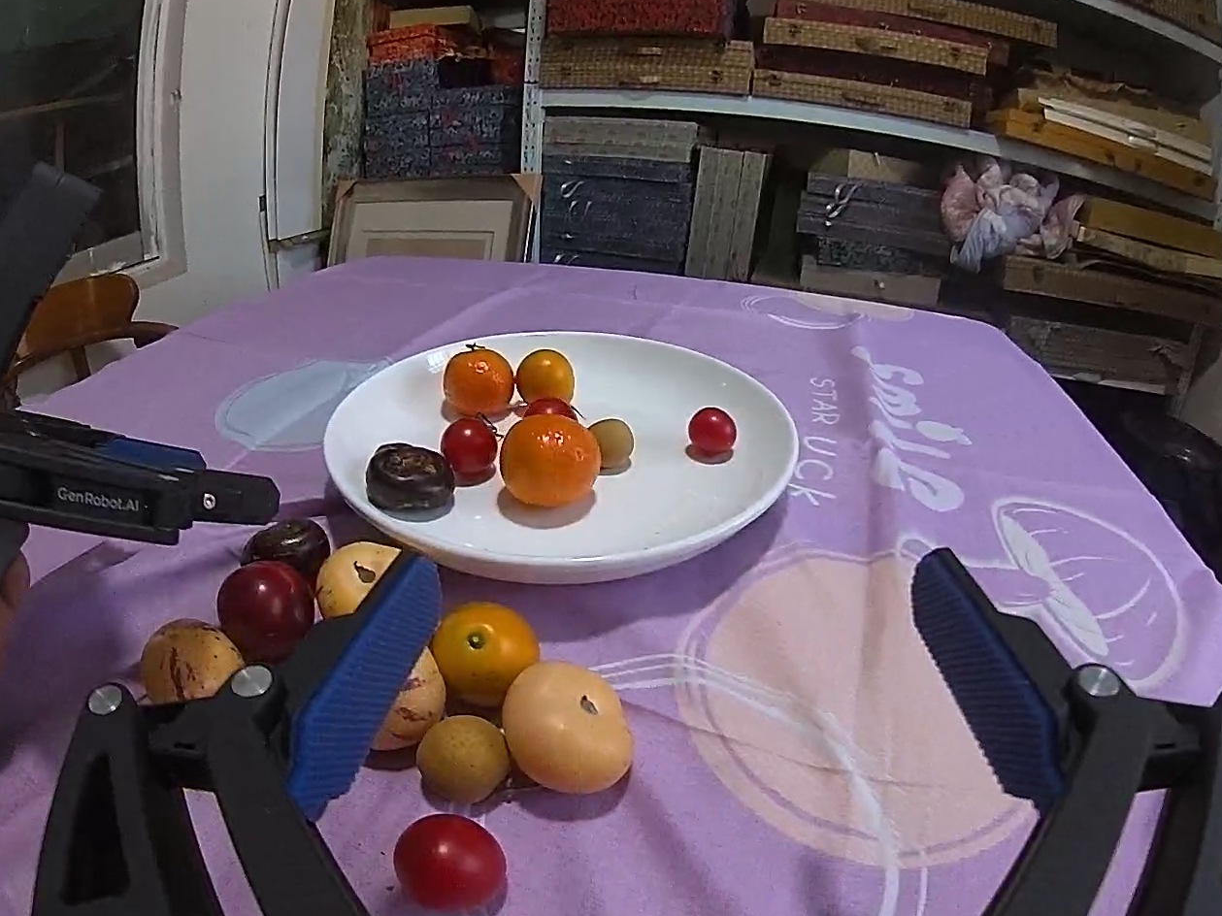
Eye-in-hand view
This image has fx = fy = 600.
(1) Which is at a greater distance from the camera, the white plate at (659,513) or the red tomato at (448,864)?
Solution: white plate
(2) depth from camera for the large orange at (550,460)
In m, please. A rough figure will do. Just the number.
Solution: 0.26
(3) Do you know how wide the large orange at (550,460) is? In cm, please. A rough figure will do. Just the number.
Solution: 5
